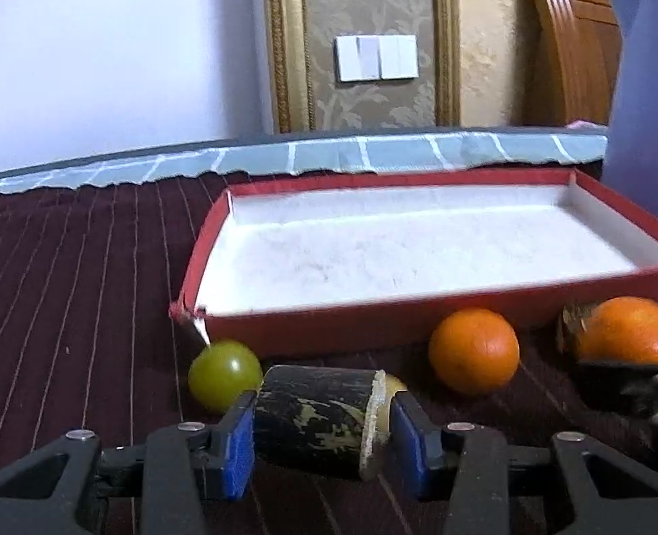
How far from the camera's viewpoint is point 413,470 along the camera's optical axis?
4.06 inches

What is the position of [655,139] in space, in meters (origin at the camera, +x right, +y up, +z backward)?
(0.304, 0.122, -0.392)

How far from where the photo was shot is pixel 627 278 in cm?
25.1

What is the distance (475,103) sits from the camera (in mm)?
1112

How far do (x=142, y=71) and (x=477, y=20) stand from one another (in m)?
0.737

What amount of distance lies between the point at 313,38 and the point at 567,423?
33.69 inches

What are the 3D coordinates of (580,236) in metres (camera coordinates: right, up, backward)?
(0.201, 0.026, -0.371)

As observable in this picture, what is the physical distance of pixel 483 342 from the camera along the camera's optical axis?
21.7 centimetres

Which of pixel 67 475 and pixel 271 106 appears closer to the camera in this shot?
pixel 67 475

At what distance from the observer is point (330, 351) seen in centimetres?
25.2

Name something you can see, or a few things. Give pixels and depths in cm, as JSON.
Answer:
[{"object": "orange", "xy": [474, 350], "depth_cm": 21.6}, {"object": "red tray", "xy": [534, 312], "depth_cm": 25.2}, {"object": "wooden chair", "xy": [561, 48], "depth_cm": 99.8}, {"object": "green fruit", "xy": [224, 374], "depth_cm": 21.2}, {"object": "dark striped cloth", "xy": [27, 305], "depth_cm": 31.8}]

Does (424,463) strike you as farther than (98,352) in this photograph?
No

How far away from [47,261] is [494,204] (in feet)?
1.264

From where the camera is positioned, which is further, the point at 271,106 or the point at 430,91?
the point at 430,91

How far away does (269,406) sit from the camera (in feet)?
0.435

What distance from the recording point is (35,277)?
35.7 cm

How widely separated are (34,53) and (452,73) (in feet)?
2.801

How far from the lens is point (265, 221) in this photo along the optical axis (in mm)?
408
